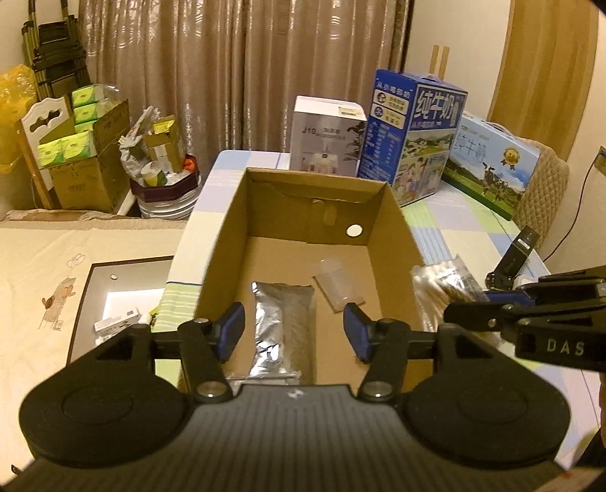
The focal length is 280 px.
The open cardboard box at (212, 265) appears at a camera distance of 25.4 cm.
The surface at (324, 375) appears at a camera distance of 30.3 cm.
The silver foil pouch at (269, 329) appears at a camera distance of 28.4 cm.
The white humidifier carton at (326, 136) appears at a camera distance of 49.8 cm.
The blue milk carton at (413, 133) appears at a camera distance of 45.1 cm.
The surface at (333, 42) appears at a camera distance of 119.8 cm.
